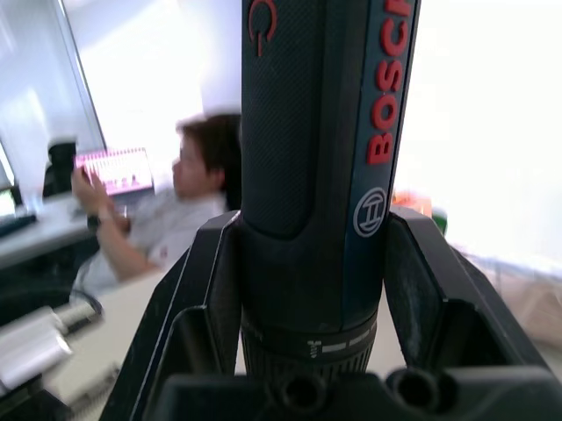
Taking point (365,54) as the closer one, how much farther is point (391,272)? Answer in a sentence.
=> My estimate is 21 mm.
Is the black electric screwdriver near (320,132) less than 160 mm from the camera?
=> yes
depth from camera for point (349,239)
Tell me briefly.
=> 74 mm from the camera.
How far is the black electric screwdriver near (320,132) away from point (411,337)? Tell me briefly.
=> Around 46 mm.
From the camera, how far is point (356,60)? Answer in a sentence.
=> It's 62 mm away.
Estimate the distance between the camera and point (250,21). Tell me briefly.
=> Roughly 68 mm.
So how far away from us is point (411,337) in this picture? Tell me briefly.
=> Around 70 mm.
